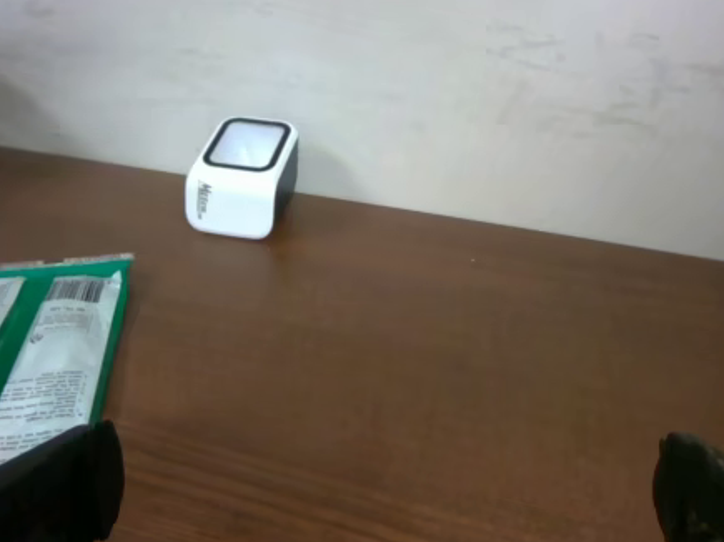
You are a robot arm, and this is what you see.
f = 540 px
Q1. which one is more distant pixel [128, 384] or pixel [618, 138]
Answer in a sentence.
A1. Pixel [618, 138] sits farther back.

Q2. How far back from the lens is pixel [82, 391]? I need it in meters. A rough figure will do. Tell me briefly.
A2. Roughly 0.32 m.

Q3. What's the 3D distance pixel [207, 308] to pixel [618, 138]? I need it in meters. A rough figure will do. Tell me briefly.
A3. 0.43 m or so.

